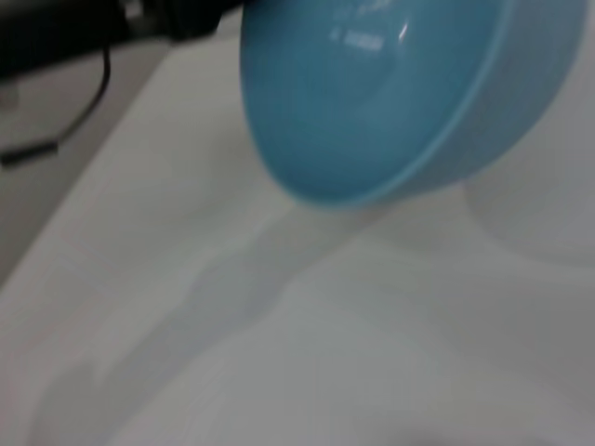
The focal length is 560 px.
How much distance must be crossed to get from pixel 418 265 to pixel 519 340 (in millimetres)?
81

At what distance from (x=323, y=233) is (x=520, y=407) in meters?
0.185

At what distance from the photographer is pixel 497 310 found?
316 millimetres

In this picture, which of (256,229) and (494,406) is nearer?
(494,406)

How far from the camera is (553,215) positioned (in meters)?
0.331

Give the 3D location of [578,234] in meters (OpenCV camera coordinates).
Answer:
(0.153, 0.006, 0.316)

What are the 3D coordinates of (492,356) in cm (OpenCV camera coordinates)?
(10.0, 7.0, 30.2)

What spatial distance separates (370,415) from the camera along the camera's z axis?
32.3 cm

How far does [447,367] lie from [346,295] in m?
0.089

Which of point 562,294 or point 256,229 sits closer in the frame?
point 562,294

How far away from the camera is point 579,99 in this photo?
0.361 m

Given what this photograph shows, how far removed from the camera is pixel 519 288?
317mm

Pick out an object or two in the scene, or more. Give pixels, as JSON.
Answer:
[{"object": "tilted bowl", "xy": [372, 93]}]

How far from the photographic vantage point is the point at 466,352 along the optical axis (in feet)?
1.020

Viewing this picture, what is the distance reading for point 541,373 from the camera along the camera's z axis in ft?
0.929

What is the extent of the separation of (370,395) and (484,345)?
72mm

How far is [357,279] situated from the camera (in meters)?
0.380
